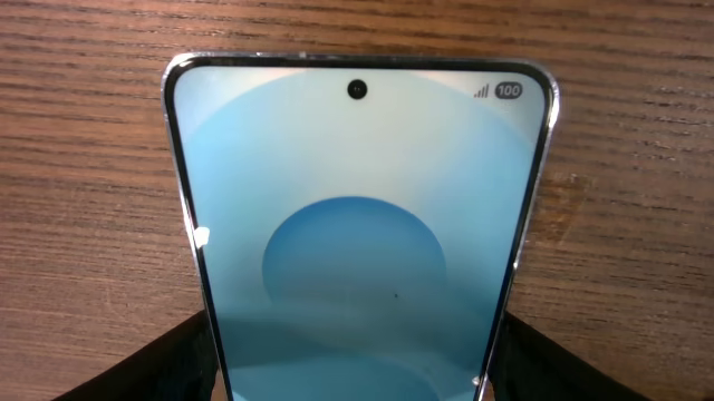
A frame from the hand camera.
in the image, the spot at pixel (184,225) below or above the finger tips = above
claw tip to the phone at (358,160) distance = 48 mm
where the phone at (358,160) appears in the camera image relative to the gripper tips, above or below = above
